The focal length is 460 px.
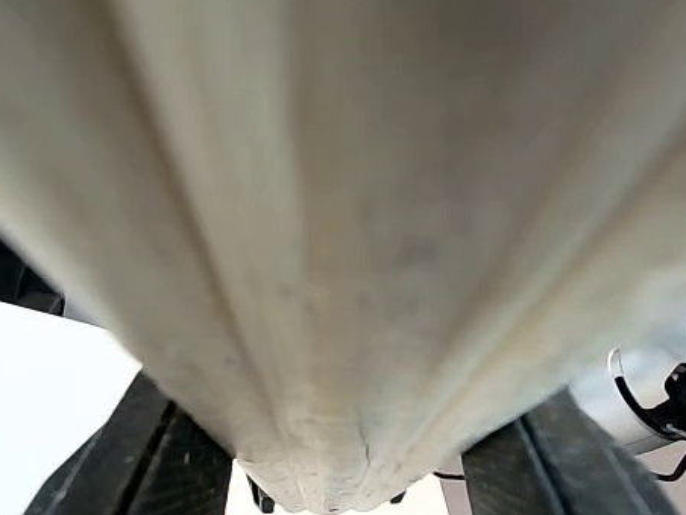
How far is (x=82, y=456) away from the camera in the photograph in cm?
5.7

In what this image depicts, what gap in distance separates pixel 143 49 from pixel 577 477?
0.214ft

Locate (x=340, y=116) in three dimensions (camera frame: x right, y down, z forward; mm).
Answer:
(0, -11, 39)

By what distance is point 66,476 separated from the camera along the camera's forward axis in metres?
0.055

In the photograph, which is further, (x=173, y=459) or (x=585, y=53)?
(x=173, y=459)

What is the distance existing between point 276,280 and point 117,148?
0.018 m

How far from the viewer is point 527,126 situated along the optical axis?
0.039m

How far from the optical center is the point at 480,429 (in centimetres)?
6.5

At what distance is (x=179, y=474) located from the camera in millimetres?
60

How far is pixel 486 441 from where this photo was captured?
6.8 centimetres

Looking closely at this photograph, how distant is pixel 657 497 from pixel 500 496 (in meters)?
0.020

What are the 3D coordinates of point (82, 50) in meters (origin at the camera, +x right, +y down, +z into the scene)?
(-0.022, -0.017, 0.040)

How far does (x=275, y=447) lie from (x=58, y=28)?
0.191 ft

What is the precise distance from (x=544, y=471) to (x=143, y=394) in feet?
0.184

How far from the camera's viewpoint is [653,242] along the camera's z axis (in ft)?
0.157

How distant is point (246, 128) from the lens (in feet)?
0.131

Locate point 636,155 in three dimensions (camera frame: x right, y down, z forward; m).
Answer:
(0.026, -0.009, 0.043)

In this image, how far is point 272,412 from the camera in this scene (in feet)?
0.200
